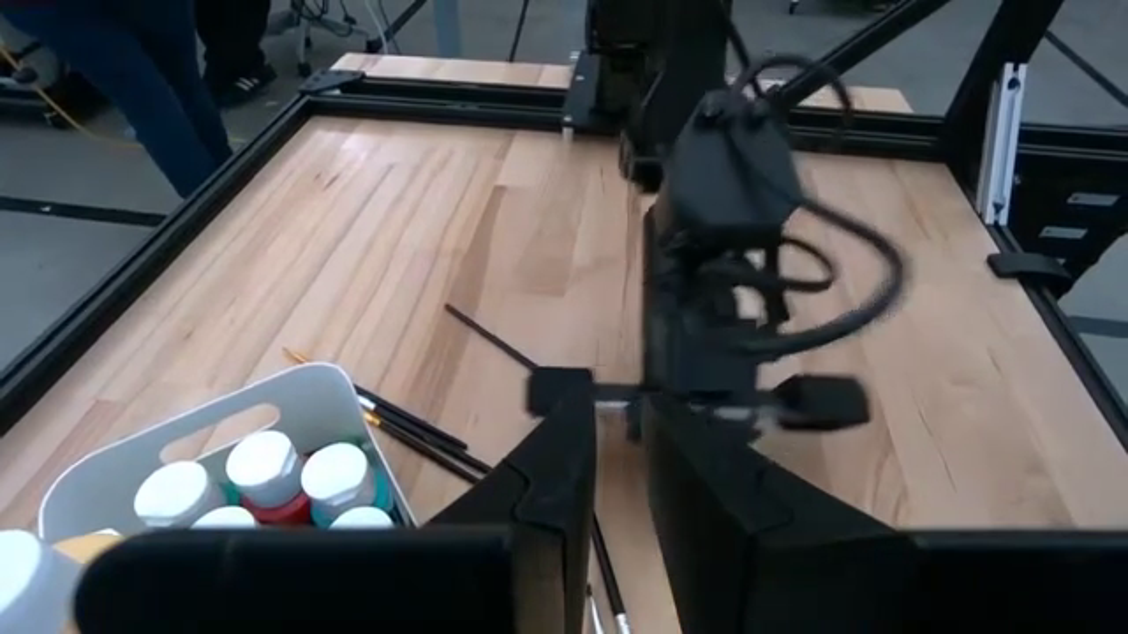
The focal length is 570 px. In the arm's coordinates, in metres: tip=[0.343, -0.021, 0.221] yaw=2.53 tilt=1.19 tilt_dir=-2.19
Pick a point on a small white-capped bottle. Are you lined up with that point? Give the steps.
Small white-capped bottle: pixel (178, 495)
Spot straight below the gripper: below the image
Error right in the image ≈ -0.165 m
Error up in the image ≈ 0.054 m
Image right, in the arm's axes = (cos(yaw), sin(yaw)) = (cos(2.53), sin(2.53)) = (-0.819, 0.574)
Image up, in the arm's axes = (-sin(yaw), cos(yaw)) = (-0.574, -0.819)
Move = error right · image right + error up · image up = -0.165 · (-0.819, 0.574) + 0.054 · (-0.574, -0.819) = (0.104, -0.139) m
New position = tip + move = (0.343, -0.021) + (0.104, -0.139) = (0.447, -0.160) m
Length of the move = √(0.104² + (-0.139)²) = 0.174 m
Lined up (within 0.02 m)? 0.174 ≥ 0.02, so no
